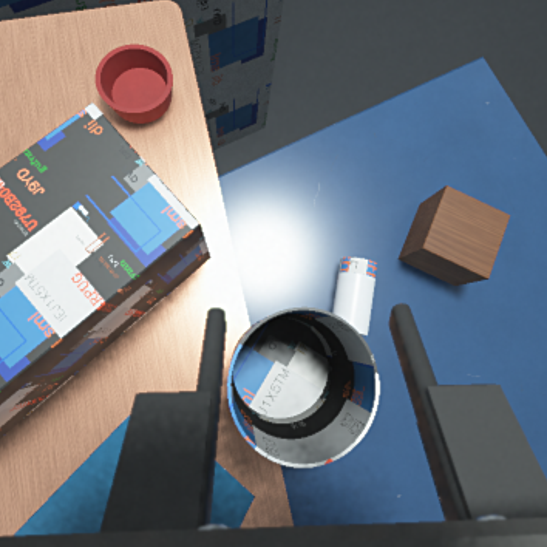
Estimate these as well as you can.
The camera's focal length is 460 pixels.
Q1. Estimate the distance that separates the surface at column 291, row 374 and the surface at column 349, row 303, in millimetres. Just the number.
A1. 64

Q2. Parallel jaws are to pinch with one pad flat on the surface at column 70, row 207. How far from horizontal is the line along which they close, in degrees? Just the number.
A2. 90

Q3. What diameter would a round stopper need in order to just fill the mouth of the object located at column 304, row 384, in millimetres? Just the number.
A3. 66

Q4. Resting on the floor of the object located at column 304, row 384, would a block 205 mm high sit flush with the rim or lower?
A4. no

